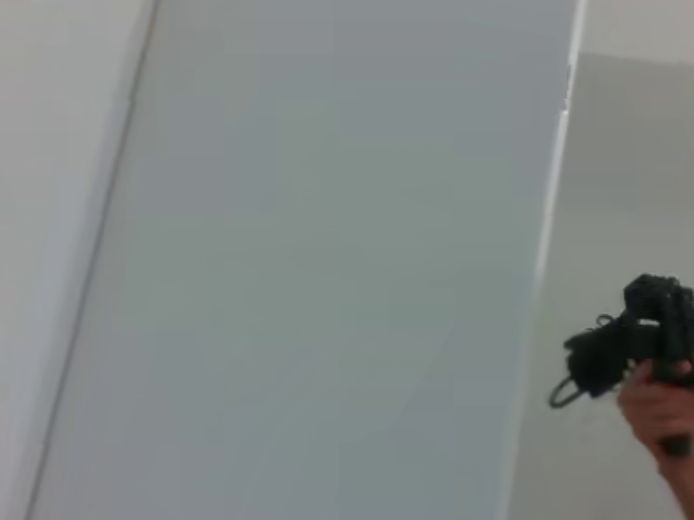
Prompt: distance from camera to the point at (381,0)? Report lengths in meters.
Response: Around 1.001 meters

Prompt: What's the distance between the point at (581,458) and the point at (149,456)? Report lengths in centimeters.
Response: Around 105.7 centimeters

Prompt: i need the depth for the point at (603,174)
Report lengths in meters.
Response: Around 1.945 meters

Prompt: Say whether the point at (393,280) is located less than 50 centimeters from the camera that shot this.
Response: No

